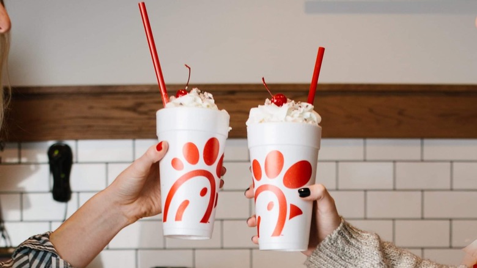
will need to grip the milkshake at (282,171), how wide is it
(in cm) About 7.9 centimeters, judging by the image.
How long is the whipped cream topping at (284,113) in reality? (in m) Maybe 0.085 meters.
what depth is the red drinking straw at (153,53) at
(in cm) The camera is 99.3 centimeters from the red drinking straw at (153,53).
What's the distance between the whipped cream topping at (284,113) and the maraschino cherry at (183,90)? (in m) roughly 0.136 meters
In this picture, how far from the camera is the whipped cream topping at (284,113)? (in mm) Roughly 945 millimeters from the viewpoint.
